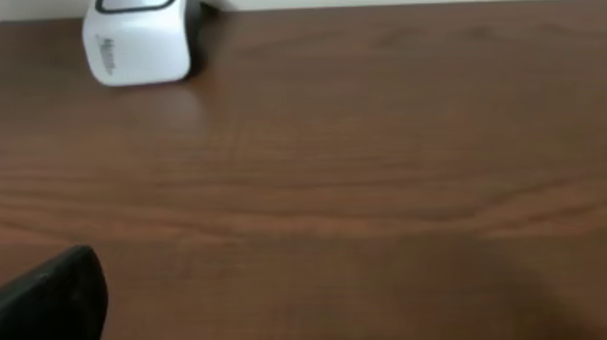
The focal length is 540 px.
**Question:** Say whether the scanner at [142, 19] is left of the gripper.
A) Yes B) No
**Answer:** A

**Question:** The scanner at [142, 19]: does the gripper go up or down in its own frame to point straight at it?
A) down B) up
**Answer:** A

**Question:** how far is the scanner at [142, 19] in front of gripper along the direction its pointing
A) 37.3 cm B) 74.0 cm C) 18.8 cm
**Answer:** A

